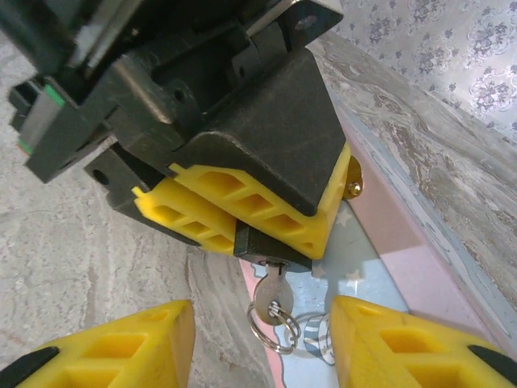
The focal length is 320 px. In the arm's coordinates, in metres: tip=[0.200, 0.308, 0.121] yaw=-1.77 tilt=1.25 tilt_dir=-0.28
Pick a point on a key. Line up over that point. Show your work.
Key: at (273, 293)
Going straight down, the gripper lands: below the image
Error right in the image ≈ 0.007 m
Error up in the image ≈ 0.013 m
Image right, in the arm's axes = (cos(yaw), sin(yaw)) = (cos(-1.77), sin(-1.77)) = (-0.198, -0.980)
Image up, in the arm's axes = (-sin(yaw), cos(yaw)) = (0.980, -0.198)
Move = error right × image right + error up × image up = 0.007 × (-0.198, -0.980) + 0.013 × (0.980, -0.198) = (0.011, -0.009) m
Goal = tip + move = (0.200, 0.308) + (0.011, -0.009) = (0.211, 0.299) m
Distance to move = √(0.011² + (-0.009)²) = 0.014 m
Already lined up (within 0.02 m)? 0.014 < 0.02, so yes
